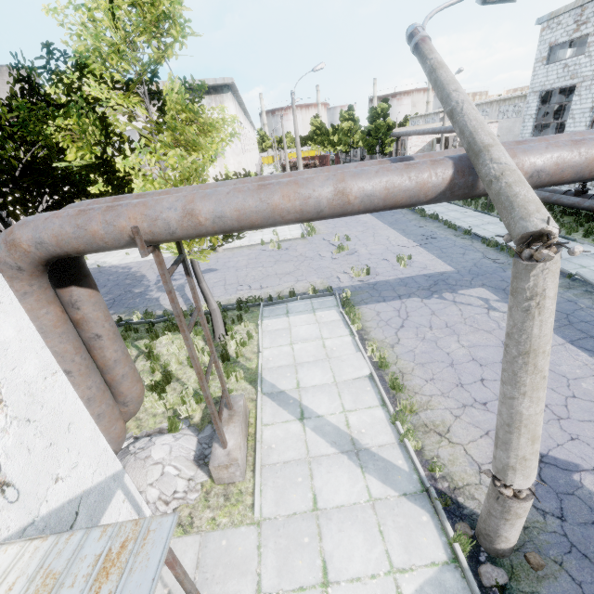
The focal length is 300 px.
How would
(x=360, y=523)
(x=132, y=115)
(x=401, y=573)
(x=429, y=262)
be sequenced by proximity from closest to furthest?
1. (x=401, y=573)
2. (x=360, y=523)
3. (x=132, y=115)
4. (x=429, y=262)

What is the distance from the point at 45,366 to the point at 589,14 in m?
30.7

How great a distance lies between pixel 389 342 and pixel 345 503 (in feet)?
16.2

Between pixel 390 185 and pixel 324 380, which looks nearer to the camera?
pixel 390 185

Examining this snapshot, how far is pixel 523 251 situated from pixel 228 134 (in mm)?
7012

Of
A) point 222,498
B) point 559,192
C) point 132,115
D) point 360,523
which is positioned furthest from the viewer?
point 559,192

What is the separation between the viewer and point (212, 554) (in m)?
4.88

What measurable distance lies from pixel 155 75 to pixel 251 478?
32.6ft

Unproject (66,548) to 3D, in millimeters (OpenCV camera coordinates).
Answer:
(-1941, 2113, 2500)

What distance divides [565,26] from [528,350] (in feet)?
93.5

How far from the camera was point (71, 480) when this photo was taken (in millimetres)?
3555

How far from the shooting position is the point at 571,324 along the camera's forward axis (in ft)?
29.1

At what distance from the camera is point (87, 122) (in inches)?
279

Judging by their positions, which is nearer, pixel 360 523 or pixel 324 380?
pixel 360 523

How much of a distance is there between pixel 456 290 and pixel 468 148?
29.5ft

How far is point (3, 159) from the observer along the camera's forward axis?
639cm

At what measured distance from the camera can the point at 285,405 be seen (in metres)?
7.47

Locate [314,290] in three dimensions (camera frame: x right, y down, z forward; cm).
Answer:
(71, -25, 1237)

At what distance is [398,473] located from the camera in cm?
566

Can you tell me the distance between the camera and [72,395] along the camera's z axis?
12.4 feet

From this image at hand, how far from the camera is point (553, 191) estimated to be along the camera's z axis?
60.0 ft

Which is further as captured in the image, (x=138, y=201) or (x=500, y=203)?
(x=138, y=201)

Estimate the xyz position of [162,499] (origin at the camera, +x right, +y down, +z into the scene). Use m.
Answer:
(-2.53, 3.83, 5.61)
